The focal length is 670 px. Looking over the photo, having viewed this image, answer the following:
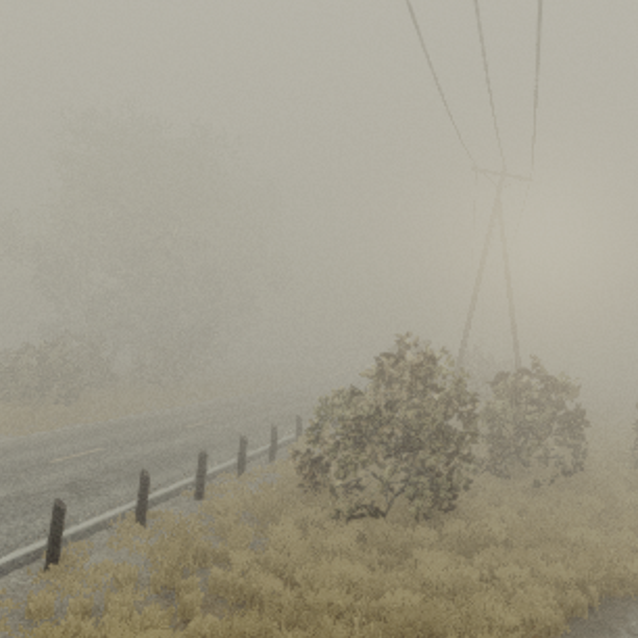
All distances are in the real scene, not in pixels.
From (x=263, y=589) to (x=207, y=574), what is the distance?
1.84 meters

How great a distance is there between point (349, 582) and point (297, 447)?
1097cm

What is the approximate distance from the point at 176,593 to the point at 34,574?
241 centimetres

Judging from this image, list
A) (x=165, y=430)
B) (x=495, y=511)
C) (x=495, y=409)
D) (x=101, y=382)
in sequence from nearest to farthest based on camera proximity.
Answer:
(x=495, y=511) < (x=495, y=409) < (x=165, y=430) < (x=101, y=382)

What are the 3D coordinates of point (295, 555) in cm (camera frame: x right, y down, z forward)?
(-32, 364, 1169)

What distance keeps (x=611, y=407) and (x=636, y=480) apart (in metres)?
24.4

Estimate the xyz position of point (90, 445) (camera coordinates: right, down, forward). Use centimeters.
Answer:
(-649, 338, 2089)

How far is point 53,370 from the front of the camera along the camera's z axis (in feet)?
101

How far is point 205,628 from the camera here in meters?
9.21

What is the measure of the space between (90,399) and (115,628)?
25.1m

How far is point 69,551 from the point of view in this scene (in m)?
11.7

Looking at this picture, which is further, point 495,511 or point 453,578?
point 495,511

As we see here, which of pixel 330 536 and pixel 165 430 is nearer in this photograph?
pixel 330 536

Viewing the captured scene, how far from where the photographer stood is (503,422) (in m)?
18.9

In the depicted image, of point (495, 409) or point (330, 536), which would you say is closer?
point (330, 536)

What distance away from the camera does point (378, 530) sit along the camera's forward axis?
509 inches

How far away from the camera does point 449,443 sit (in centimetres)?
1446

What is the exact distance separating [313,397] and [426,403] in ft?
83.7

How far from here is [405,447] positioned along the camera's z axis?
13993 mm

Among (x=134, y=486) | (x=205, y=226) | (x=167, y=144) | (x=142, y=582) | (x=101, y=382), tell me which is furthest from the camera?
(x=205, y=226)

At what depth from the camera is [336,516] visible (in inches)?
556
